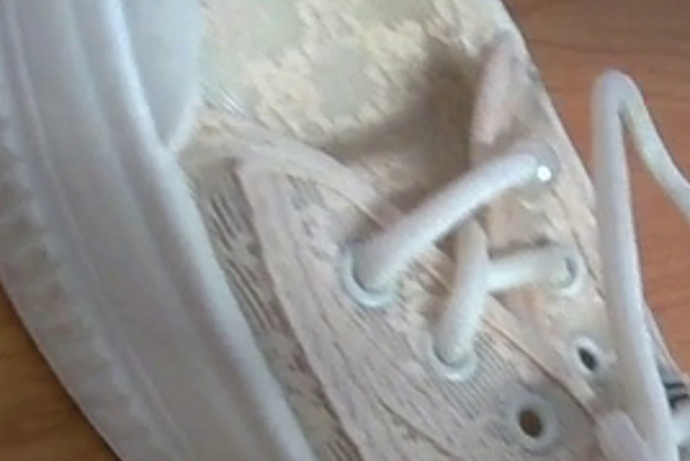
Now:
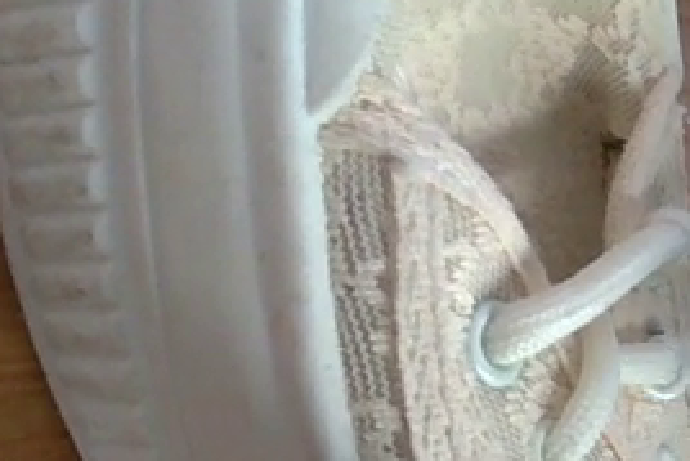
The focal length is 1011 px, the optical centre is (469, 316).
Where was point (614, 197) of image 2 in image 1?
[472, 147]
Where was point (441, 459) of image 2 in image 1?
[335, 365]
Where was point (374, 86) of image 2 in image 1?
[209, 115]
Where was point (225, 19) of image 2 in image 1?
[91, 103]
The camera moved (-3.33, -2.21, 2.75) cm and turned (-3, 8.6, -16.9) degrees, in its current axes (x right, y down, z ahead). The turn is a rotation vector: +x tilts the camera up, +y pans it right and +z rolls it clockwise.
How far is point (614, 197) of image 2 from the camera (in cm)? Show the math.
In image 1: (472, 147)
Lens distortion: small
With the camera's turn undone = (472, 147) rotated by (3, -8.6, 16.9) degrees = (379, 77)
Shift in x = 379 − 614 = -235 px
Pixels from centre = 379 − 469 = -90 px
Depth = (focal length × move right − pixels from centre × move ahead) ÷ shift = (1011 × (-3.33) − (-90) × 2.75) ÷ (-235) = (-3366.63 − (-247.5)) ÷ (-235) = -3119.13 ÷ (-235) = 13.3 cm
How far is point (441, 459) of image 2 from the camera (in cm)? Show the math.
In image 1: (335, 365)
Lens distortion: small
With the camera's turn undone = (335, 365) rotated by (3, -8.6, 16.9) degrees = (177, 248)
Shift in x = 177 − 441 = -264 px
Pixels from centre = 177 − 469 = -292 px
Depth = (focal length × move right − pixels from centre × move ahead) ÷ shift = (1011 × (-3.33) − (-292) × 2.75) ÷ (-264) = (-3366.63 − (-803)) ÷ (-264) = -2563.63 ÷ (-264) = 9.7 cm
